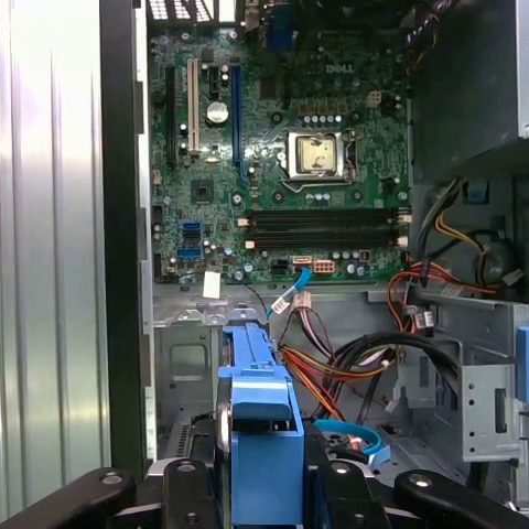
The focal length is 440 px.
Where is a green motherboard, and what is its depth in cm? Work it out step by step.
Pixel: (278, 143)
Edge pixels: (278, 51), (281, 281)
Size in the image = sqrt((281 - 278)**2 + (281 - 51)**2) = 230 px
Actual size ~ 22.0 cm
Depth = focal length * actual size / size in the image = 440 * 22.0 / 230 = 42.1 cm
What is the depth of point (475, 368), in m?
0.272
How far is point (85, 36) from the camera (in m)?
0.430
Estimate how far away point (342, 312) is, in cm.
42.8
